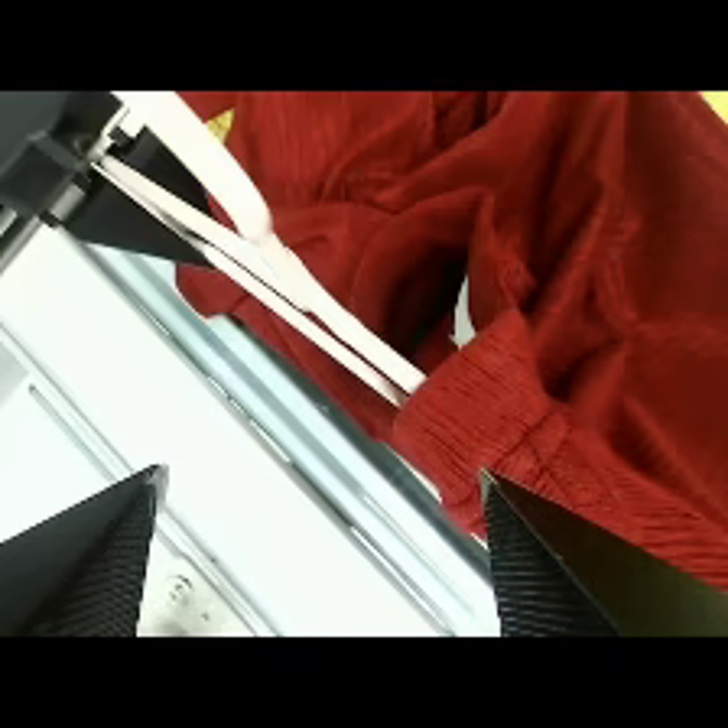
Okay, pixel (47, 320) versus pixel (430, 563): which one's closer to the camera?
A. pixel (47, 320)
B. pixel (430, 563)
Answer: B. pixel (430, 563)
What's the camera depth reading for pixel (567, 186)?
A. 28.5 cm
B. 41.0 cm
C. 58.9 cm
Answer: B. 41.0 cm
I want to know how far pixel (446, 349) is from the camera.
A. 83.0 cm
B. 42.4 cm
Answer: B. 42.4 cm
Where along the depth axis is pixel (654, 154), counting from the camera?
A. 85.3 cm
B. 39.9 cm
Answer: B. 39.9 cm
